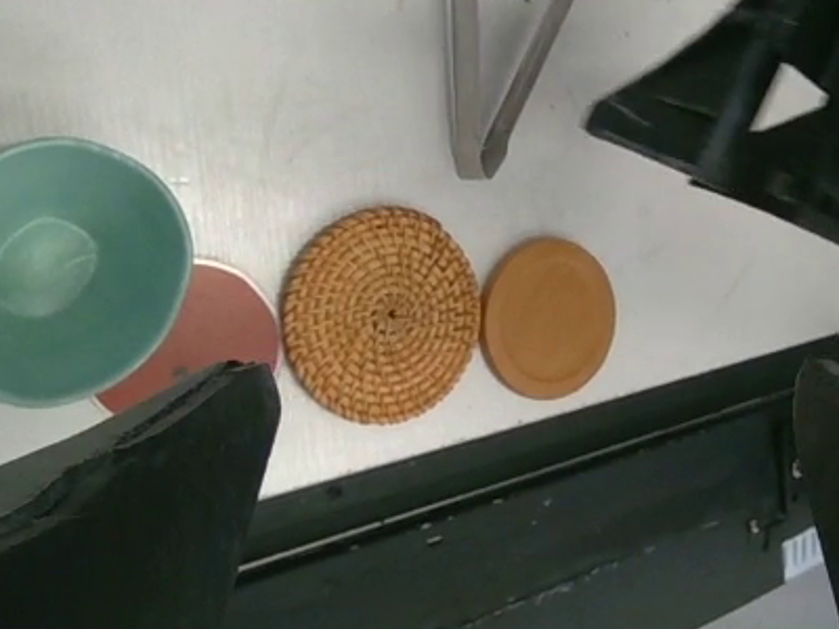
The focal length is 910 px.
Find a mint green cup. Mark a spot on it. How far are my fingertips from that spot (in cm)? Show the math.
Where the fingertips would meet: pixel (527, 379), depth: about 14.9 cm
Mint green cup: pixel (49, 269), depth: about 36.5 cm
Ahead = object depth - fingertip depth = 36.5 - 14.9 = 21.6 cm
Right of the fingertips: about -19.6 cm
Down from the fingertips: about -1.7 cm
Distance = sqrt(ahead^2 + right^2 + down^2) = sqrt(21.6^2 + (-19.6)^2 + (-1.7)^2) = 29.2 cm
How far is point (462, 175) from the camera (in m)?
0.483
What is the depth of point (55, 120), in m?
0.371
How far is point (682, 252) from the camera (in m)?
0.577
